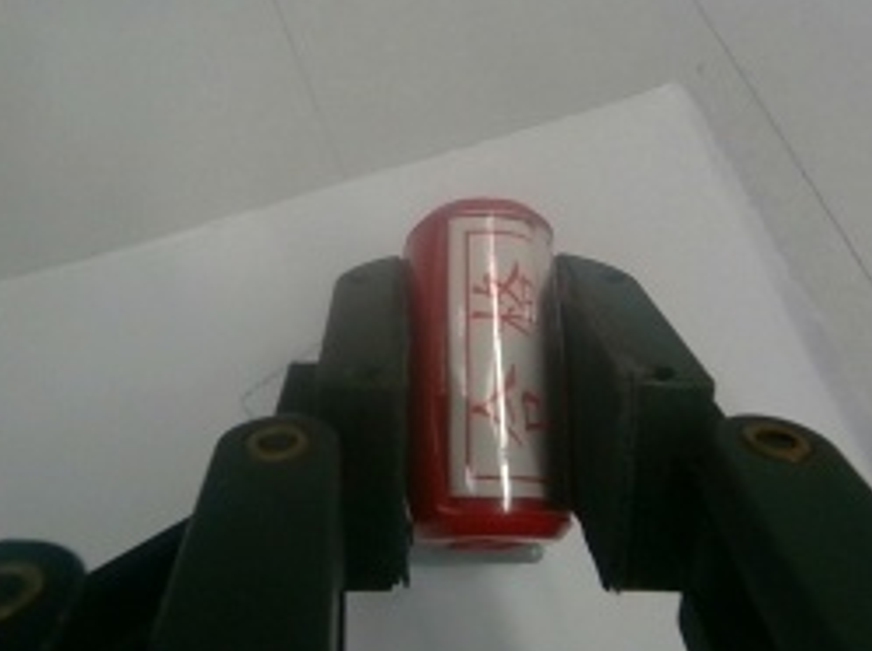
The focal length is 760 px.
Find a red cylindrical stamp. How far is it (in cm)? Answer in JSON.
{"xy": [481, 411], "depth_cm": 8.8}
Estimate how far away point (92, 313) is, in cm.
14.1
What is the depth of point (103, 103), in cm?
15.8
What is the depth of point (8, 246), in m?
0.146
